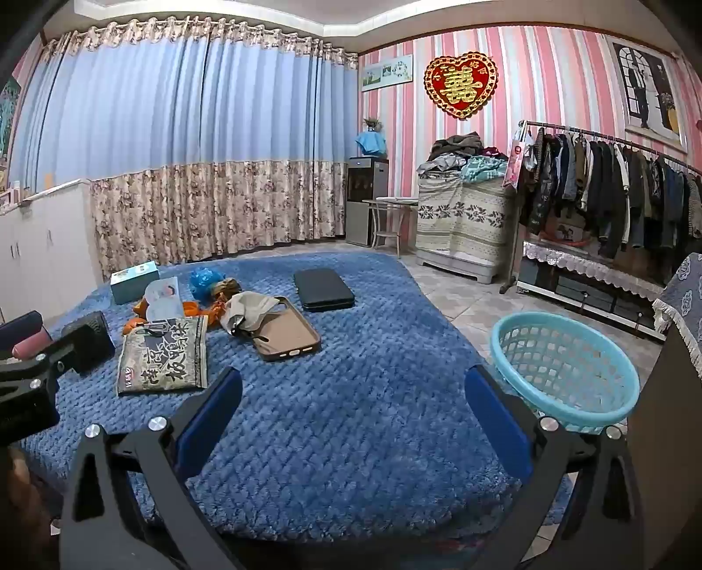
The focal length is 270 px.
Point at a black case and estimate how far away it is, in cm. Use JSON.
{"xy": [323, 290], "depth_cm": 42.7}
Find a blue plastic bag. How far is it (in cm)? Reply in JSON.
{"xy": [203, 278], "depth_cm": 39.0}
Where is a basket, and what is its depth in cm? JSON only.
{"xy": [574, 376], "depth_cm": 33.3}
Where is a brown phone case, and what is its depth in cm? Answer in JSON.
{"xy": [286, 335], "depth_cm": 32.6}
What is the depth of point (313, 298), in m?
0.400
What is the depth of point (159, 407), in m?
0.189
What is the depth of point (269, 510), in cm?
12.7
